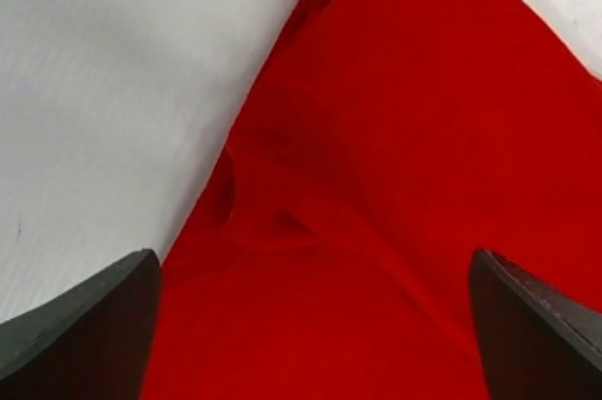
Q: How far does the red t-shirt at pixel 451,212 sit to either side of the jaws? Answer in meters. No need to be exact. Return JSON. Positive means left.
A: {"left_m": -0.05}
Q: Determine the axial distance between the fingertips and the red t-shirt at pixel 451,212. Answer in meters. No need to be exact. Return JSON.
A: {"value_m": 0.06}
